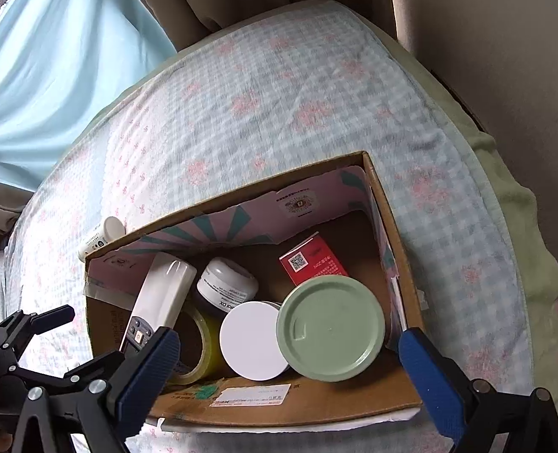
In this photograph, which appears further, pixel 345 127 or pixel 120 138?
pixel 120 138

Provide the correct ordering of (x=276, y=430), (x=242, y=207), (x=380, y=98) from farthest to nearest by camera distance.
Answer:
1. (x=380, y=98)
2. (x=242, y=207)
3. (x=276, y=430)

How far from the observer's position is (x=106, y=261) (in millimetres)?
250

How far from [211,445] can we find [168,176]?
0.373 metres

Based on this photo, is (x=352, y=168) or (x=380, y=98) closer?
(x=352, y=168)

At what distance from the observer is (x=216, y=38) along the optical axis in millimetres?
461

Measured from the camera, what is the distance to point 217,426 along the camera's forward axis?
0.141 m

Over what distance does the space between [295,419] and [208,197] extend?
26.6 cm

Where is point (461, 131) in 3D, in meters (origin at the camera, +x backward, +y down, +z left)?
(-0.240, -0.120, -0.213)

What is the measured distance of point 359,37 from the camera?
0.326 metres

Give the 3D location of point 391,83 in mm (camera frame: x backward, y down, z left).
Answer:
(-283, -193, -144)

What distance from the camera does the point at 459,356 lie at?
0.576 ft

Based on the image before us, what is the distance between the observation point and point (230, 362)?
0.200m

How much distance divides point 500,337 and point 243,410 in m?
0.243

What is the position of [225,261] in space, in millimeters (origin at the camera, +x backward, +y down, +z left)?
(-244, 33, 51)

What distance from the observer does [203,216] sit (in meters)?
0.205

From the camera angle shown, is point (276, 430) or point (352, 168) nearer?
point (276, 430)

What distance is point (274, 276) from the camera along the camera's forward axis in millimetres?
256

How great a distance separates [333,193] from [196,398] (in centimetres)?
21.9

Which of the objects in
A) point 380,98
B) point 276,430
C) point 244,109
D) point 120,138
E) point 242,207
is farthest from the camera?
point 120,138

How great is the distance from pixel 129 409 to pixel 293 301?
0.390 ft

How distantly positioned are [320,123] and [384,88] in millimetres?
102

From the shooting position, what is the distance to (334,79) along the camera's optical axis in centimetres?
31.4
